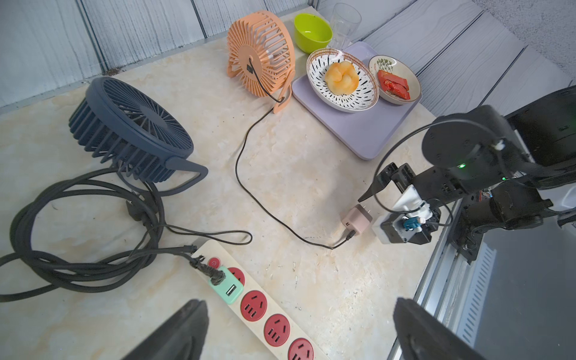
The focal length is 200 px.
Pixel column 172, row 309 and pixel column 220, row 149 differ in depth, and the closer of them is pixel column 172, row 309.
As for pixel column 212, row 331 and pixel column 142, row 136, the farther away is pixel column 212, row 331.
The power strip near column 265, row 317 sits 28.1 cm from the camera.
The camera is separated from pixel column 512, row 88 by 53.5 cm.
